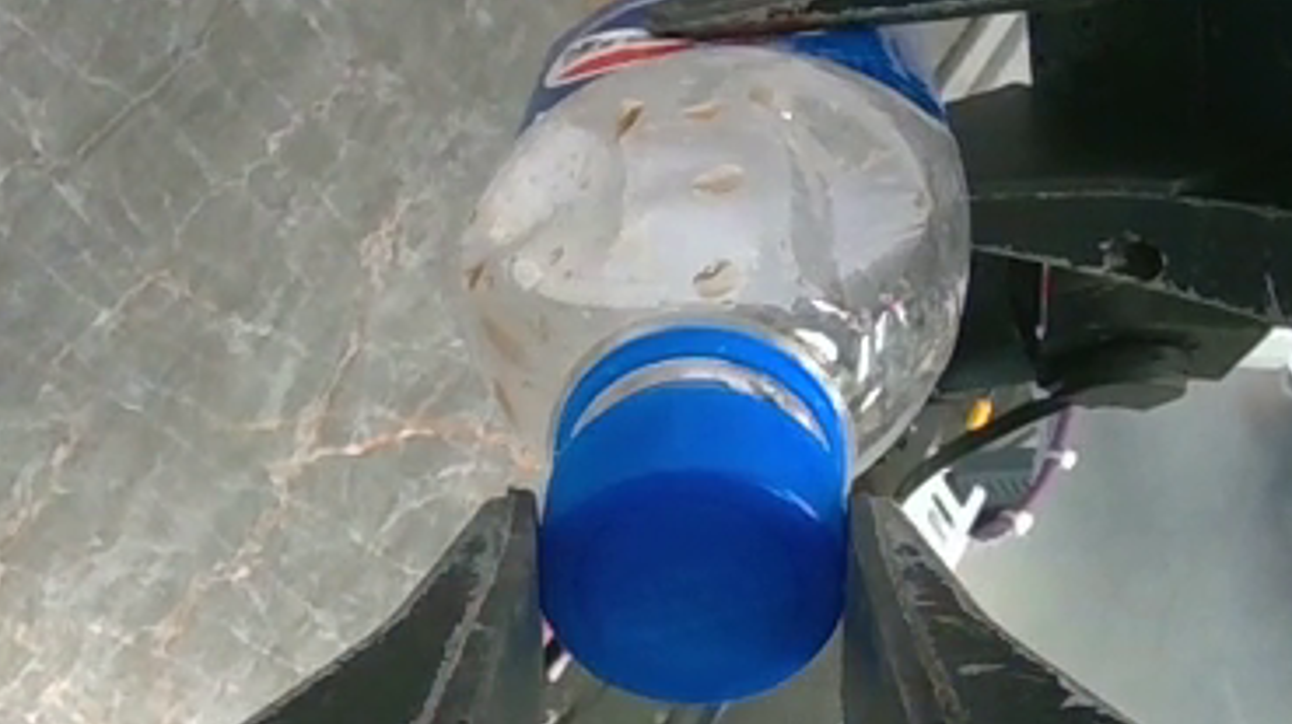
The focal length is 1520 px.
Q1. need width of the blue cap located at (x=698, y=480)
A1. 27 millimeters

Q2. please estimate depth for the blue cap located at (x=698, y=480)
A2. 134 millimeters

